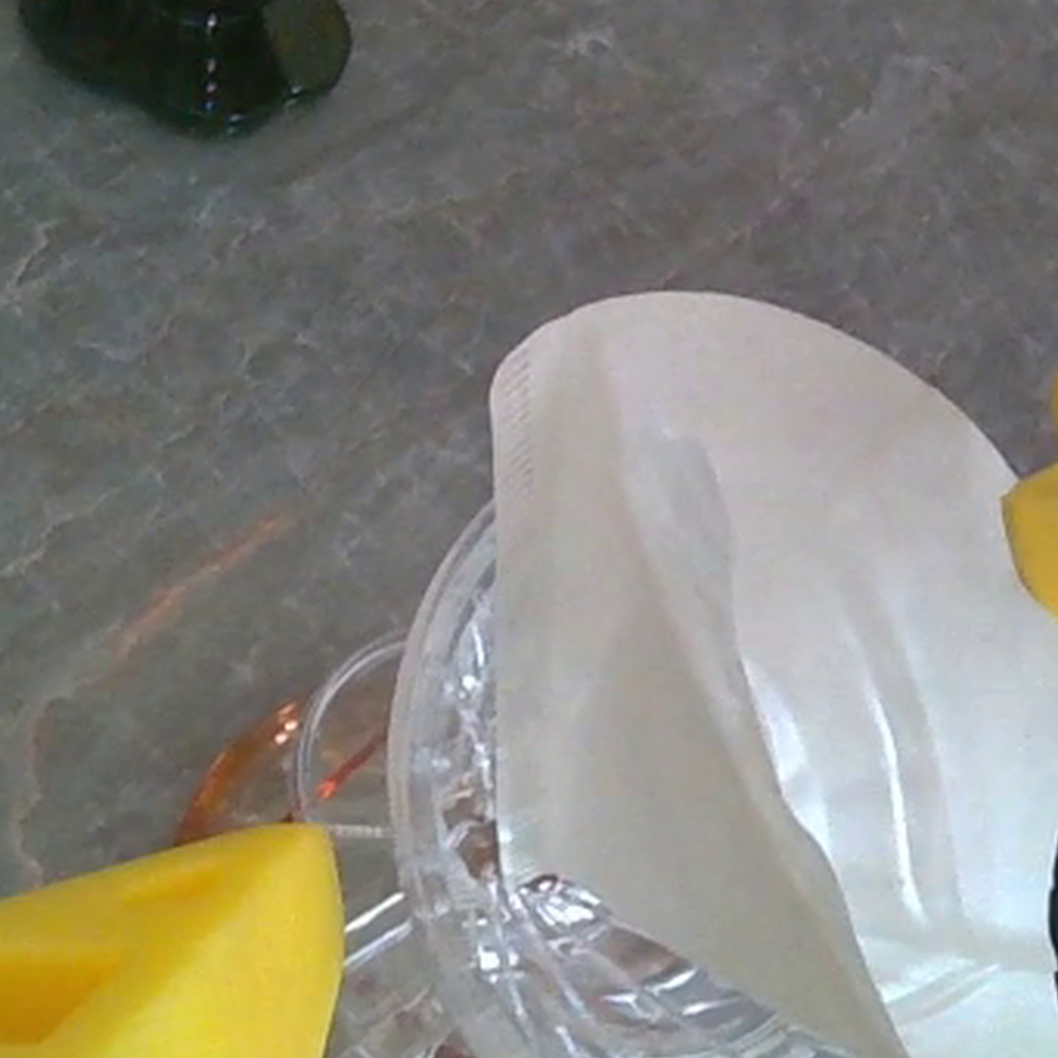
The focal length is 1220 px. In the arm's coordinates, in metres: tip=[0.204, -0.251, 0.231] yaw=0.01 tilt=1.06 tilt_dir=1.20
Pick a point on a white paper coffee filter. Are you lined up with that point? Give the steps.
White paper coffee filter: pixel (802, 733)
Where the gripper would land, going straight down: (408, 947)
Gap right in the picture ≈ 0.044 m
Gap up in the picture ≈ 0.027 m
Picture right, in the arm's axes = (cos(yaw), sin(yaw)) = (cos(0.01), sin(0.01)) = (1.000, 0.010)
Picture up, in the arm's axes = (-sin(yaw), cos(yaw)) = (-0.010, 1.000)
Move = gap right · picture right + gap up · picture up = 0.044 · (1.000, 0.010) + 0.027 · (-0.010, 1.000) = (0.044, 0.027) m
Goal = tip + move = (0.204, -0.251) + (0.044, 0.027) = (0.248, -0.224) m
Distance to move = √(0.044² + 0.027²) = 0.052 m
Lined up (within 0.02 m)? 0.052 ≥ 0.02, so no
